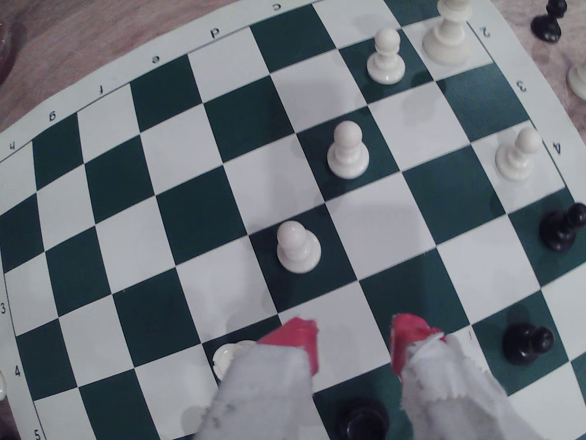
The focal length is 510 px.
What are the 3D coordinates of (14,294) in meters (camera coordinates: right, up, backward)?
(-0.160, -0.040, -0.234)

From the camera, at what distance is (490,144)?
22.3 centimetres

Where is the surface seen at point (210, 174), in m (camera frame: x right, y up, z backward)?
(-0.040, 0.022, -0.237)

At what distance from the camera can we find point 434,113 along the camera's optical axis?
231 millimetres

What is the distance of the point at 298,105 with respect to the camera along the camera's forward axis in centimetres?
24.1

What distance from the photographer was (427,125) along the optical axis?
0.754 feet

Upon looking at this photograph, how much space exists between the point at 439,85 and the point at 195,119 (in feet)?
0.407

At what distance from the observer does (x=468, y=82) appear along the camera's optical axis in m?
0.234

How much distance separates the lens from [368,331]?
0.678 feet

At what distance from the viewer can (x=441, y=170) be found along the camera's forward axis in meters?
0.223

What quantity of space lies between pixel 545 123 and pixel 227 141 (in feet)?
0.524

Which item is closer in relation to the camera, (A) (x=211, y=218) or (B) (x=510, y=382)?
(B) (x=510, y=382)

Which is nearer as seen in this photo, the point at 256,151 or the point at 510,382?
the point at 510,382

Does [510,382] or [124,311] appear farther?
[124,311]

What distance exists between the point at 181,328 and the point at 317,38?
162mm

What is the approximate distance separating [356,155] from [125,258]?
12.0cm

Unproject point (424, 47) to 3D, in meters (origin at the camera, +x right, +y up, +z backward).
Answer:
(0.066, 0.090, -0.241)

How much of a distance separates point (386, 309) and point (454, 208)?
5.5 centimetres

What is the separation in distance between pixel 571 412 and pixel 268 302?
0.149 meters

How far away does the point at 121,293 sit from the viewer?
0.740 feet

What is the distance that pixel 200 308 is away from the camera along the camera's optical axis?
0.219 metres
